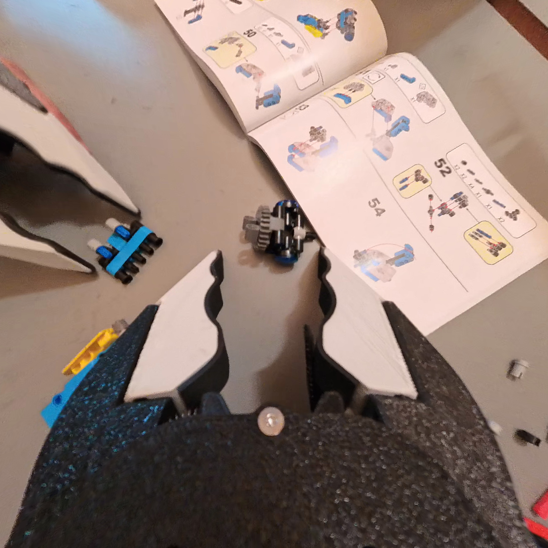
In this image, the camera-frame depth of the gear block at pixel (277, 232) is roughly fourteen centimetres.
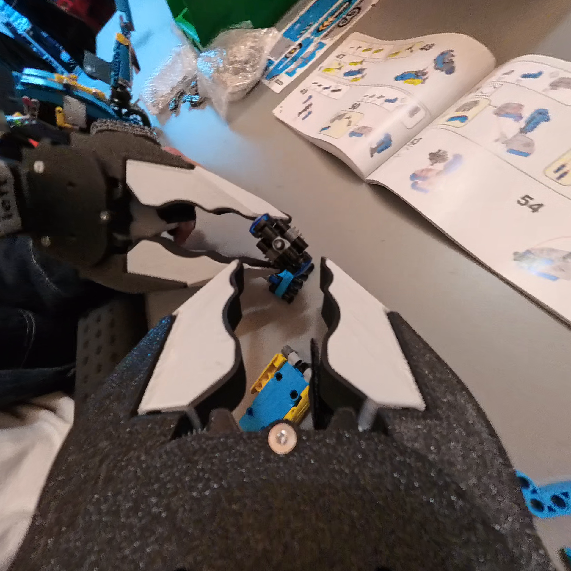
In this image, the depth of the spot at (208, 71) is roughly thirty-four centimetres.
